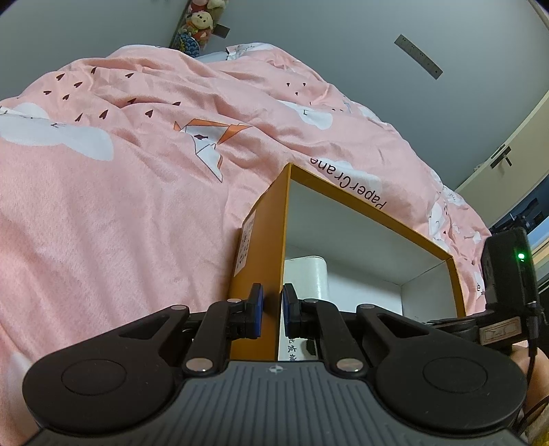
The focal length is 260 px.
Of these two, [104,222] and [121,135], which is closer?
[104,222]

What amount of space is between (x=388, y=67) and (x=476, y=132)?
3.018 feet

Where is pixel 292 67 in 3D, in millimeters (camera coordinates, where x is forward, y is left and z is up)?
(741, -58, 545)

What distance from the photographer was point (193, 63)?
15.36 inches

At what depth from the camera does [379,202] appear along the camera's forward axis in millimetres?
469

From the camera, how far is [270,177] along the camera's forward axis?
0.364m

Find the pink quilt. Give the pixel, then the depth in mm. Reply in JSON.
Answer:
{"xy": [120, 213], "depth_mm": 171}

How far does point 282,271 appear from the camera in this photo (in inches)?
6.20

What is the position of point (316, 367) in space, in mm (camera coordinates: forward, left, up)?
(61, -11, -37)

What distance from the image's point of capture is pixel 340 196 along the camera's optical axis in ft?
0.825

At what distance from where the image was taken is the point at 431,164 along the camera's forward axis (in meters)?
1.836

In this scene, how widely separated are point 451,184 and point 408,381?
8.026 ft

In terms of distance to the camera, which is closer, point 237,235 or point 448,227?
point 237,235

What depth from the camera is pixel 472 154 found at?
5.386 ft

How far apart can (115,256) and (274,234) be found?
0.117m

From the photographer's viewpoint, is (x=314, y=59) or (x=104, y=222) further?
(x=314, y=59)

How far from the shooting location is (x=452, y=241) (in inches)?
27.41

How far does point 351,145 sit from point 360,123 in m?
0.125
